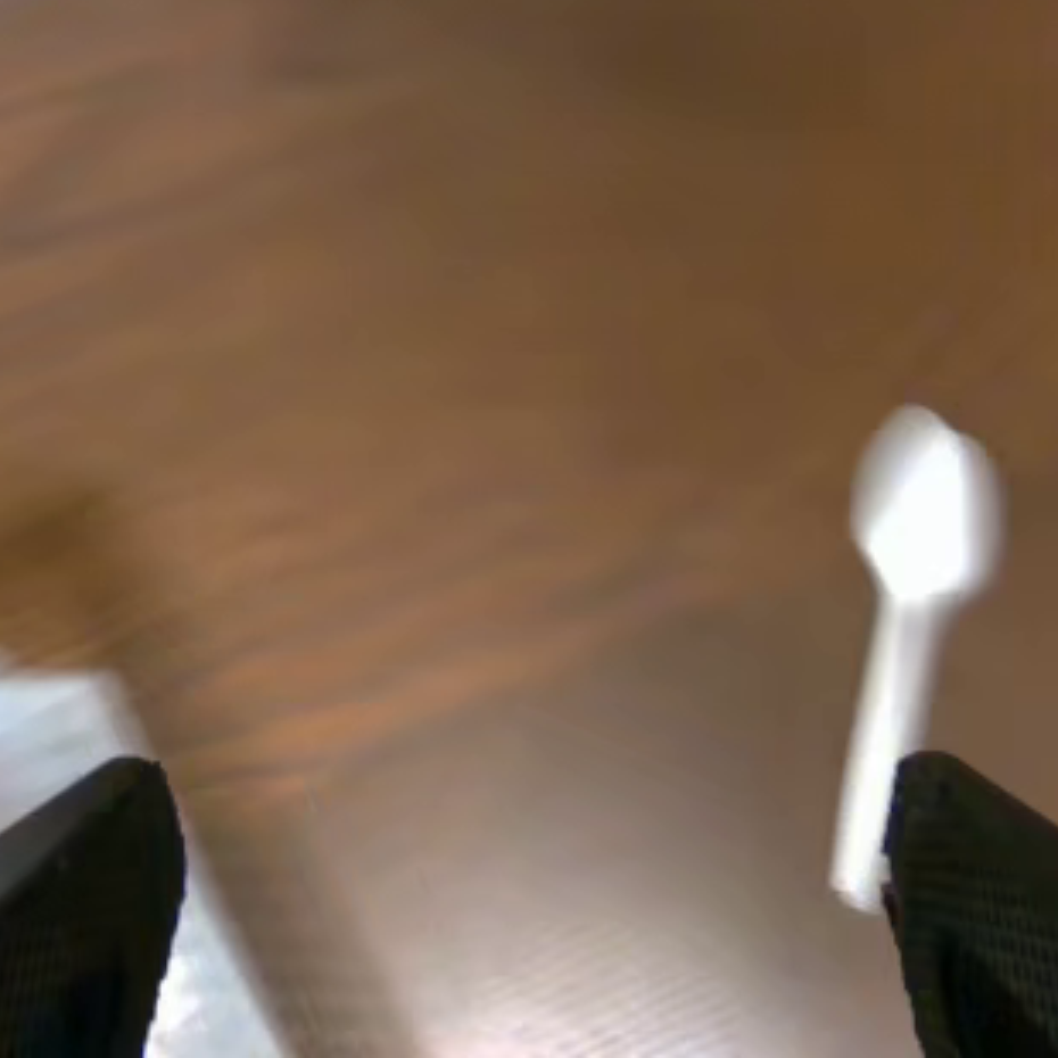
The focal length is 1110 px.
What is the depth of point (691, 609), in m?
0.393
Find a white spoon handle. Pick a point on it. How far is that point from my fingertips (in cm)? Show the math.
Where the fingertips would meet: at (509, 845), depth ≈ 9.5 cm
White spoon handle: at (906, 650), depth ≈ 38.4 cm
Forward = object depth − fingertip depth = 38.4 − 9.5 = 28.9 cm
Right of the fingertips ≈ 13.7 cm
Down from the fingertips ≈ 3.9 cm
Total distance = √(forward² + right² + down²) = √(28.9² + 13.7² + 3.9²) = 32.2 cm
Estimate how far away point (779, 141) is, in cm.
41.0
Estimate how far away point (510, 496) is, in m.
0.406
